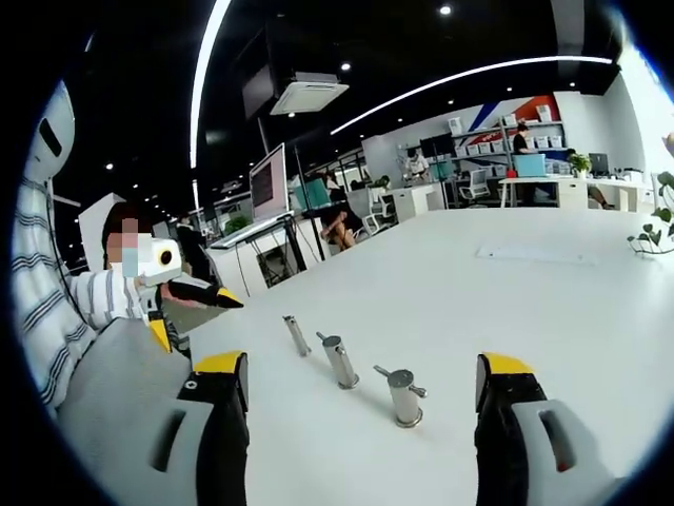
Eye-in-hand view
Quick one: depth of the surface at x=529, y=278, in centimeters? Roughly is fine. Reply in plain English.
Seen from the camera, the surface at x=529, y=278 lies at a depth of 30 centimeters.

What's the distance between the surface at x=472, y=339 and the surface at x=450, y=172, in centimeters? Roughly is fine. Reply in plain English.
The surface at x=450, y=172 lies at a distance from the surface at x=472, y=339 of about 454 centimeters.

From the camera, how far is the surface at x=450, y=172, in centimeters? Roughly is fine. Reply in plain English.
The surface at x=450, y=172 lies at roughly 397 centimeters from the camera.

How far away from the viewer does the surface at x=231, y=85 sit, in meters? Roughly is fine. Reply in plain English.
The estimated depth of the surface at x=231, y=85 from the camera is 1.86 meters.

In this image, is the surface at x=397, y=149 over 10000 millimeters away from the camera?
no

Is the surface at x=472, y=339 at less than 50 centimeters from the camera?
yes

